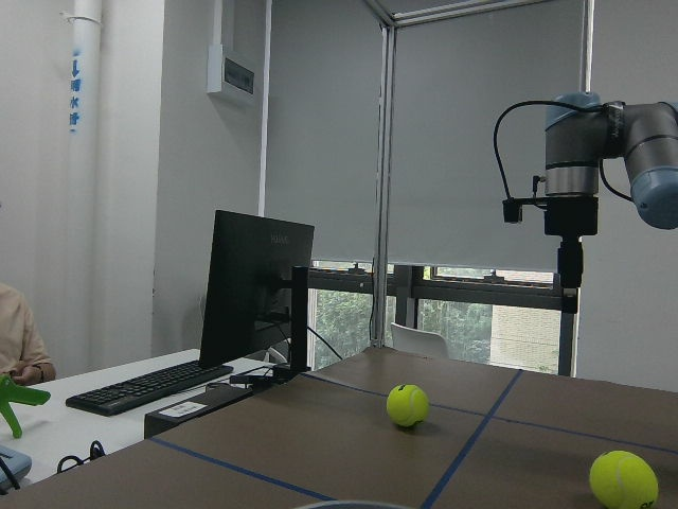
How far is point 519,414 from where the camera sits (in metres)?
0.883

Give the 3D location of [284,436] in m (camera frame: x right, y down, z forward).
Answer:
(-0.081, 0.267, 0.730)

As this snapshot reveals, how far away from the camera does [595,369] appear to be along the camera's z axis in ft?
7.142

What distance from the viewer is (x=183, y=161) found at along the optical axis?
240.5 centimetres

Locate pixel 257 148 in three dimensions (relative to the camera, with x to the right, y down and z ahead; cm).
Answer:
(-48.6, -64.5, 295.1)

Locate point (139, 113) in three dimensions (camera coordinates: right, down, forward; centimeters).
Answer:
(-93.1, -66.5, 229.1)

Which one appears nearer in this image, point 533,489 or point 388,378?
point 533,489

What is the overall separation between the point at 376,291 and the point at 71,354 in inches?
67.77

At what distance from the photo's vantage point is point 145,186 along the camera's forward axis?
7.479ft

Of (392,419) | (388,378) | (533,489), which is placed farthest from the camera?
(388,378)

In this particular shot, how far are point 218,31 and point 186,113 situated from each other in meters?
0.495

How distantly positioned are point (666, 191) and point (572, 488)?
15.25 inches

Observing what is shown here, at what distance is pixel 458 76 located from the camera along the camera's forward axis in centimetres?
252.8

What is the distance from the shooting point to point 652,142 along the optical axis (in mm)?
655

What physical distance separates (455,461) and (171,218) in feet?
6.493

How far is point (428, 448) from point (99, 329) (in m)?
2.122

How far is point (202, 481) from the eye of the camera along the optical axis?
0.585m

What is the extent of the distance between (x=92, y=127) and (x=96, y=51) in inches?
13.98

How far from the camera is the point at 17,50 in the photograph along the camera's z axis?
2.345 metres

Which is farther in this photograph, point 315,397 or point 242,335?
point 242,335

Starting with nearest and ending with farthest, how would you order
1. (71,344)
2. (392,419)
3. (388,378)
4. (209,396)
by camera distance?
(392,419)
(209,396)
(388,378)
(71,344)

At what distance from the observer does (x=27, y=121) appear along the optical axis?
2408mm

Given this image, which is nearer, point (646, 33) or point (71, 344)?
point (646, 33)
